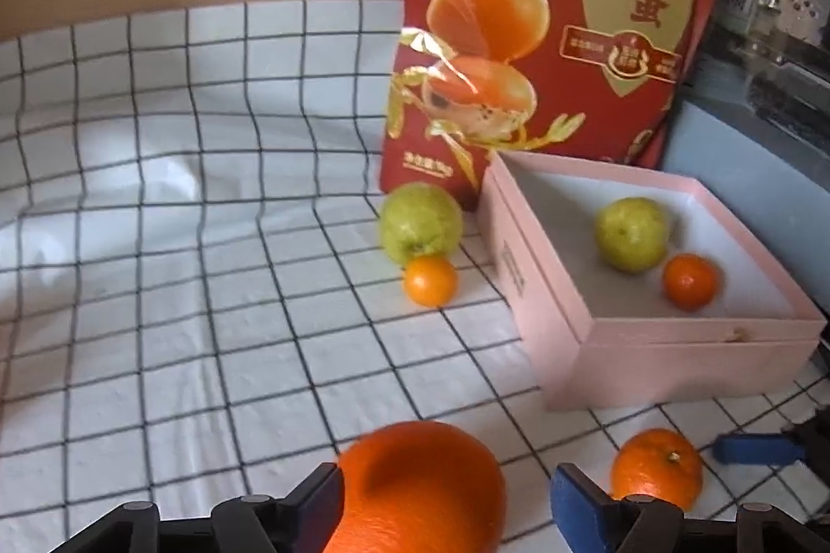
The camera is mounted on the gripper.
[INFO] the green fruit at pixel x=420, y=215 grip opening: 5.4 cm
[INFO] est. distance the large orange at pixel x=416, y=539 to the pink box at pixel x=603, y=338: 16.3 cm
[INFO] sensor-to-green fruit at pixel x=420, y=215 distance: 33.1 cm
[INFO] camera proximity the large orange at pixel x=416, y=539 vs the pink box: the large orange
